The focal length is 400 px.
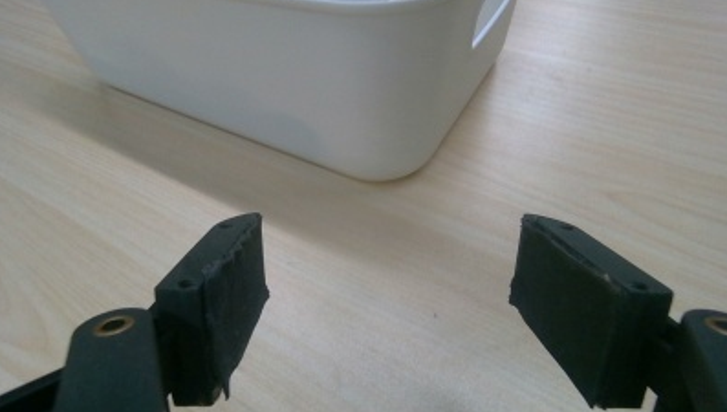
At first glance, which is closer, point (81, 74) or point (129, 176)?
point (129, 176)

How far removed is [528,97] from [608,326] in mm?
216

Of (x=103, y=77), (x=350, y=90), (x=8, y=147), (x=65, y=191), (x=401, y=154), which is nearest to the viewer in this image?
(x=350, y=90)

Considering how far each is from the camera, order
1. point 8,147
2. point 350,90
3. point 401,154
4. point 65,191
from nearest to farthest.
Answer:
point 350,90 < point 401,154 < point 65,191 < point 8,147

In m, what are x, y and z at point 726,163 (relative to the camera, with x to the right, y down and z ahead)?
(0.191, -0.022, 0.215)

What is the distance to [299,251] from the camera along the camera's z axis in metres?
0.18

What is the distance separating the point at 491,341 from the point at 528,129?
136mm

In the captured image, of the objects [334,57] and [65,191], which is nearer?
[334,57]

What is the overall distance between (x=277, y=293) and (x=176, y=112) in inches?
6.13

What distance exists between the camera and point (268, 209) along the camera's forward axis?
0.655ft

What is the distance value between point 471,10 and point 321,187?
0.11 metres

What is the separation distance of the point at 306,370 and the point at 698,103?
279mm

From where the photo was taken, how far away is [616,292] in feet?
0.22

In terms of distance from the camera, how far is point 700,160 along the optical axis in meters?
0.22

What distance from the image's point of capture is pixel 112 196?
208 millimetres

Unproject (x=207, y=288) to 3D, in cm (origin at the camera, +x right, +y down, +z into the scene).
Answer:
(-2.6, 1.4, 6.6)

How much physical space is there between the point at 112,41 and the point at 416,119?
7.06 inches

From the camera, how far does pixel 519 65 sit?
0.924ft

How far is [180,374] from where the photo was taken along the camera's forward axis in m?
0.07

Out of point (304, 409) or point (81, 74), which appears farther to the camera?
point (81, 74)

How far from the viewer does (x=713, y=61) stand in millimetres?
280

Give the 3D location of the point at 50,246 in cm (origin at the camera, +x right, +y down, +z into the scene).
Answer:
(-15.2, 2.0, 18.8)

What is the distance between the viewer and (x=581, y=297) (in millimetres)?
75
